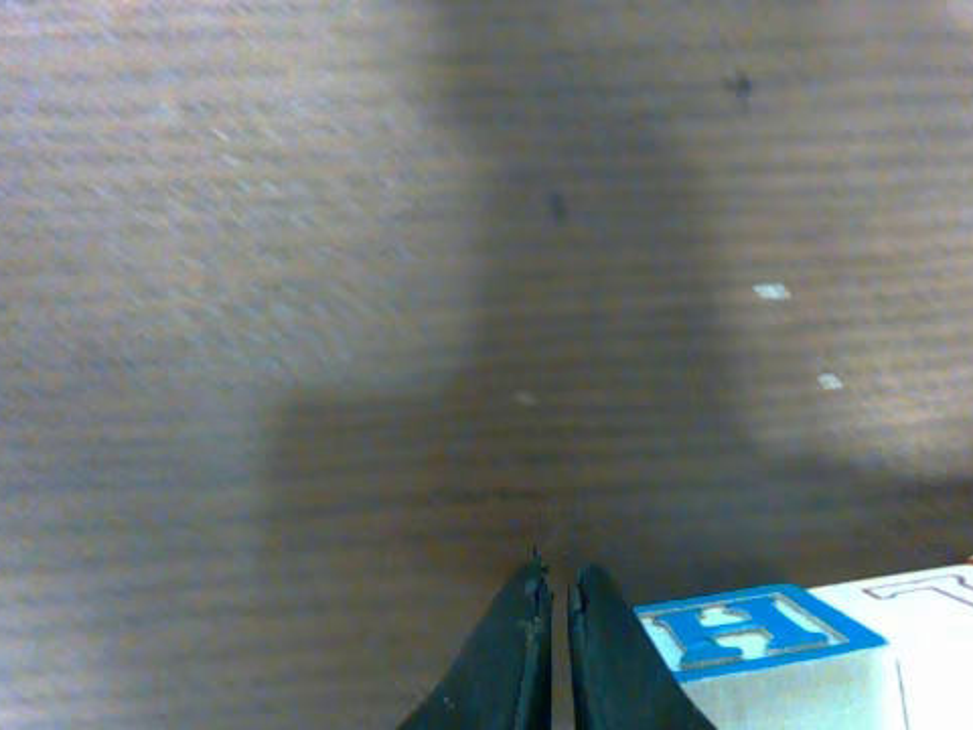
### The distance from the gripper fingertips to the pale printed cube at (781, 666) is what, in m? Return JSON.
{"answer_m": 0.032}

